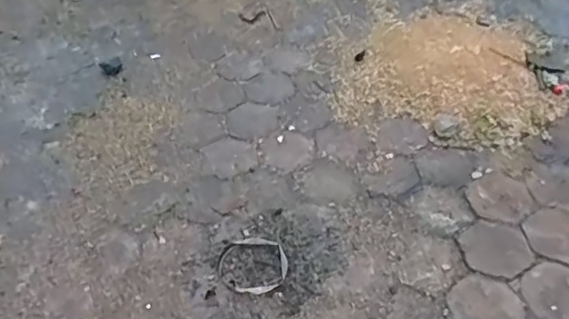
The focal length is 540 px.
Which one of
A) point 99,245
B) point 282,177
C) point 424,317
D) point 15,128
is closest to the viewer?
point 424,317

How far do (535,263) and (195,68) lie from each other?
1.829 meters

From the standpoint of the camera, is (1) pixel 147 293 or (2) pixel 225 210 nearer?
(1) pixel 147 293

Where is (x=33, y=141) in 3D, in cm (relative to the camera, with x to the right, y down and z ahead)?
(-111.7, -7.9, 236.1)

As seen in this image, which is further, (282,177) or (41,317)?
(282,177)

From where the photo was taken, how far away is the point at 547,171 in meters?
2.186

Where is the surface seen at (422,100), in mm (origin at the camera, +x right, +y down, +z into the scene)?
(637, -272, 2519)

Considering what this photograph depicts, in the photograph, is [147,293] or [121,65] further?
[121,65]

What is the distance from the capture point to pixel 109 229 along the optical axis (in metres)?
1.988

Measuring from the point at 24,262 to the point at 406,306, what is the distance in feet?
4.361

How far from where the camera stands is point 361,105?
252.0 centimetres

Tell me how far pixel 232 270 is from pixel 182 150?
70.2cm

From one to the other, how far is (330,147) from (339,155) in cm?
5.7

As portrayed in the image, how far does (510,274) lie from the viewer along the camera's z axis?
5.963 ft

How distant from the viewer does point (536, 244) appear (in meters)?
1.913

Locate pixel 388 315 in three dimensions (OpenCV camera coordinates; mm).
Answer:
(329, 494, 1709)

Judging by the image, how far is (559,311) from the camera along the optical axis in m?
1.706

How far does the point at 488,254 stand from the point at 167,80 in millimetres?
1718

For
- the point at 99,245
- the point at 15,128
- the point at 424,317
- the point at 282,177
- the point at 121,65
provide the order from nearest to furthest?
the point at 424,317 < the point at 99,245 < the point at 282,177 < the point at 15,128 < the point at 121,65

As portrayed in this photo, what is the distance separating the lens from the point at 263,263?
1840 mm

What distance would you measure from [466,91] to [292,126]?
2.767 ft

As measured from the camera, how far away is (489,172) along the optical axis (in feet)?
7.119

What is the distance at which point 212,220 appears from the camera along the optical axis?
199.3 cm
